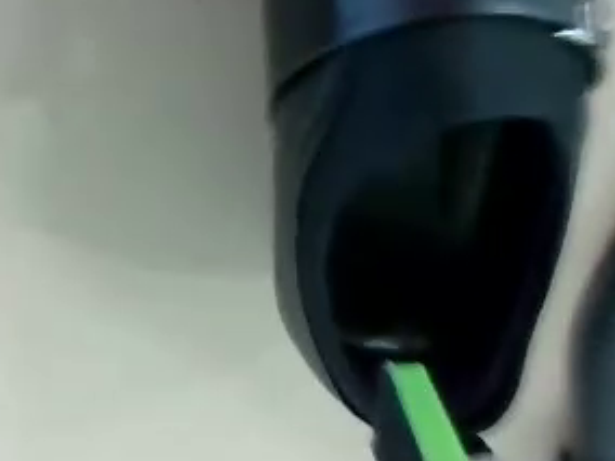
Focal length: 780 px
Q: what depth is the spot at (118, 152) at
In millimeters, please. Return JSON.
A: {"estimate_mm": 238}
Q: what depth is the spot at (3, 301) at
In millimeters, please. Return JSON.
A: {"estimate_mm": 264}
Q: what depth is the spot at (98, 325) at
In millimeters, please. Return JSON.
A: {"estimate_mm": 278}
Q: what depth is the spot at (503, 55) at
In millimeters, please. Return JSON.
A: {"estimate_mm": 136}
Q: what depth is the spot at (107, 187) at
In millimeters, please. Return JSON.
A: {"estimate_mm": 245}
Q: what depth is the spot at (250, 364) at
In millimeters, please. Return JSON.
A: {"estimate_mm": 303}
